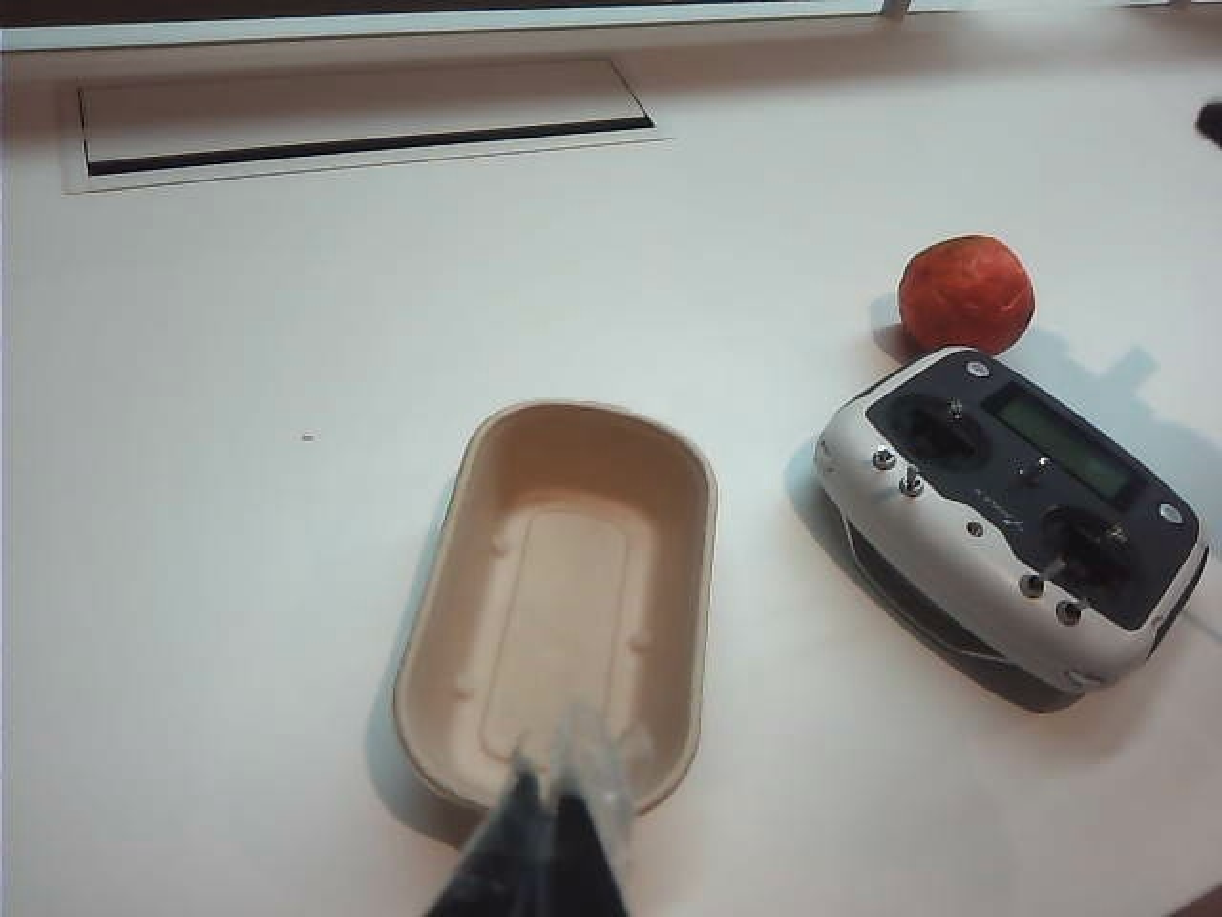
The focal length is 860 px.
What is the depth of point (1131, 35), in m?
0.904
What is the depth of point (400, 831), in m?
0.327
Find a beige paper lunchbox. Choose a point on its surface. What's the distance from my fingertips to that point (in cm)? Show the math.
Where the fingertips would meet: pixel (542, 808), depth ≈ 9.5 cm
Beige paper lunchbox: pixel (566, 597), depth ≈ 39.7 cm
Forward = object depth - fingertip depth = 39.7 - 9.5 = 30.2 cm
Right of the fingertips ≈ -1.9 cm
Down from the fingertips ≈ 2.4 cm
Straight-line distance = sqrt(forward^2 + right^2 + down^2) = sqrt(30.2^2 + (-1.9)^2 + 2.4^2) = 30.4 cm
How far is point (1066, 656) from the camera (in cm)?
37.1
